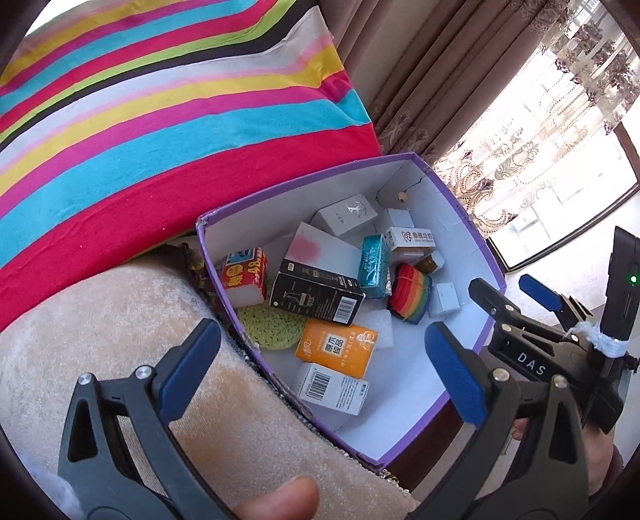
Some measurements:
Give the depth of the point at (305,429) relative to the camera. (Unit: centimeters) ~11.9 cm
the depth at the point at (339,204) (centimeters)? ~32.3 cm
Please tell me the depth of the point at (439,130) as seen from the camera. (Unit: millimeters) ~748 mm
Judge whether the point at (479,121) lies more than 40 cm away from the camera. yes
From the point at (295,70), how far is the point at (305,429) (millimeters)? ~447 mm
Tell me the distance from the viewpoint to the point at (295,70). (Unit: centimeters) ~32.0 cm
